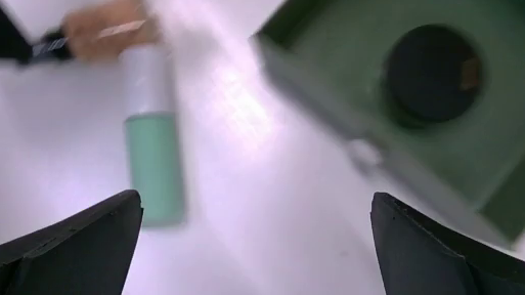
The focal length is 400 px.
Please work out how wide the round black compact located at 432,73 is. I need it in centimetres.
5.8
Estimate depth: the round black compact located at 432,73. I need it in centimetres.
24.3
